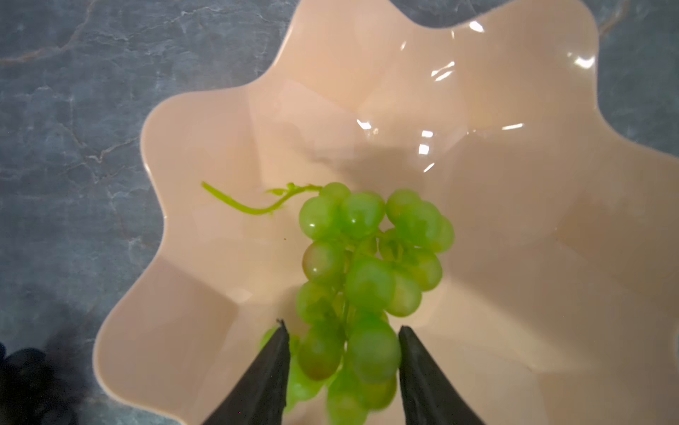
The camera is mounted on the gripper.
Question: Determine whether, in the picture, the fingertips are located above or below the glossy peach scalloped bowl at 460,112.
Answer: below

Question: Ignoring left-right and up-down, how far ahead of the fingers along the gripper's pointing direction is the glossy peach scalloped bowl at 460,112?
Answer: 75 mm

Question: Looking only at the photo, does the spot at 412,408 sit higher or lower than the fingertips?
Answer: lower

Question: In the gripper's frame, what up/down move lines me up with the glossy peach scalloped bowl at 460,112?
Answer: up by 71 mm

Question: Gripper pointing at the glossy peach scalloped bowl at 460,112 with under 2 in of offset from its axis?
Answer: nope

